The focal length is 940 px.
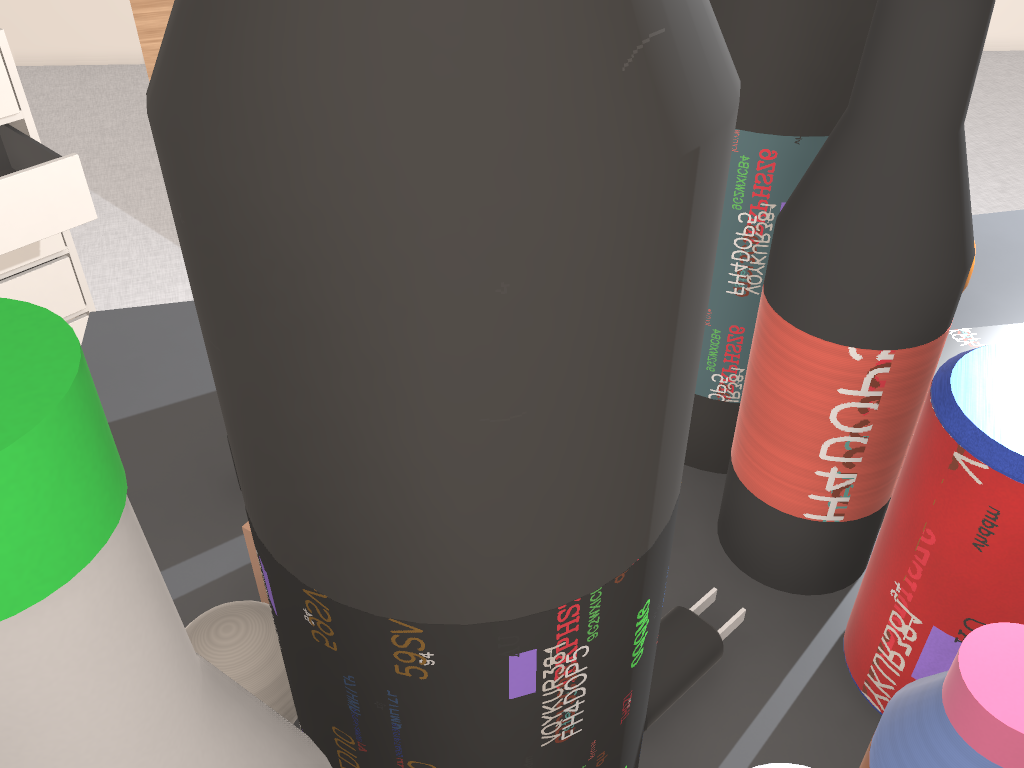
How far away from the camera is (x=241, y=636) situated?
0.938ft

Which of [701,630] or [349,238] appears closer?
[349,238]

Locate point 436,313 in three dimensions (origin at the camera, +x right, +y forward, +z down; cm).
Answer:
(-0.9, 11.8, -0.9)

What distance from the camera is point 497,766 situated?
0.18 metres

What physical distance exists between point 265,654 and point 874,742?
0.17 meters

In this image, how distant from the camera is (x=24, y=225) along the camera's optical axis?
1.52 meters

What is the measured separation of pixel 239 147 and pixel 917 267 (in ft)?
0.71

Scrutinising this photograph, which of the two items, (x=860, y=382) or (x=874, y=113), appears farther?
(x=860, y=382)

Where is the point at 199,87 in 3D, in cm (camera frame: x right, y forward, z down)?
(-3.9, 11.6, -3.7)

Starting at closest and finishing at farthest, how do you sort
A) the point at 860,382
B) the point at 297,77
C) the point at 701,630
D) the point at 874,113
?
the point at 297,77 < the point at 874,113 < the point at 860,382 < the point at 701,630

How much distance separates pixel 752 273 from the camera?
13.63 inches

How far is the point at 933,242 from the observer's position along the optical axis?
268 millimetres

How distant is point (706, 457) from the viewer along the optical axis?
0.41 meters

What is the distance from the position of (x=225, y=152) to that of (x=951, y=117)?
0.21 m

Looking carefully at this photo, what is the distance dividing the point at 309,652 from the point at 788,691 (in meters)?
0.20

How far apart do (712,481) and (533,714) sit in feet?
0.80

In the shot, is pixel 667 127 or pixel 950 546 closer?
pixel 667 127

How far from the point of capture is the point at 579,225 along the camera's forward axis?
0.11 metres

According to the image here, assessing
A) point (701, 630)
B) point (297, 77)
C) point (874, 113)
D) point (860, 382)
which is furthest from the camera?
point (701, 630)

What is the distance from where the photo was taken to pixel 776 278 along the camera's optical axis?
0.30 metres

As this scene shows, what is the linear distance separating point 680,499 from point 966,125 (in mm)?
3052

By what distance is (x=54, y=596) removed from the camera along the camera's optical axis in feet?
0.29

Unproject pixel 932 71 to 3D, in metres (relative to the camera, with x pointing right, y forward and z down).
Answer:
(0.111, 0.247, -0.083)
